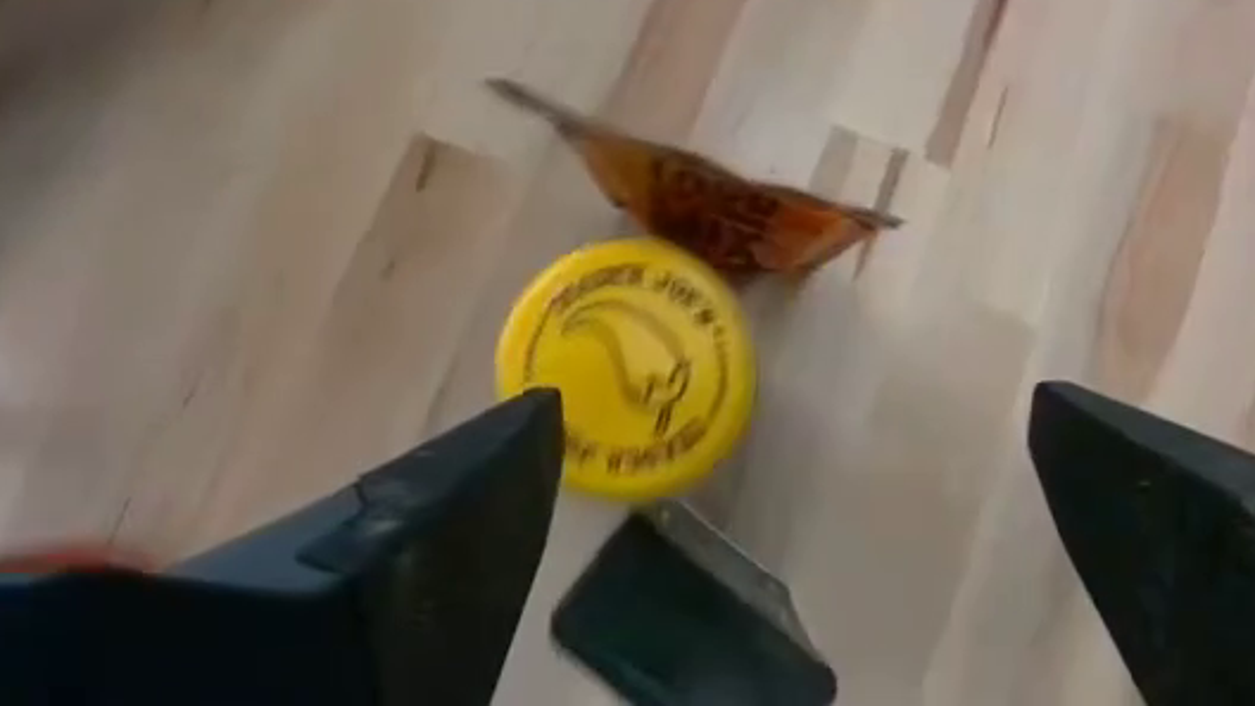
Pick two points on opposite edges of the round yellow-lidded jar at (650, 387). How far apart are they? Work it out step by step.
True size ≈ 4.8 cm
Opposite edges: (557, 264), (711, 469)
Size in the image = √((711 − 557)² + (469 − 264)²) = 256 px
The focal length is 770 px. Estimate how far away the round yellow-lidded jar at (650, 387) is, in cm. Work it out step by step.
Depth = focal length × true size / size in the image = 770 × 4.8 / 256 = 14.4 cm
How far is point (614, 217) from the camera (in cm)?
25.9
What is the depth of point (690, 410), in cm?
13.9
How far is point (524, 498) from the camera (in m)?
0.091
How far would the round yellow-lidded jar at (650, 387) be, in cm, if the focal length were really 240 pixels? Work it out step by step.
Depth = focal length × true size / size in the image = 240 × 4.8 / 256 = 4.5 cm
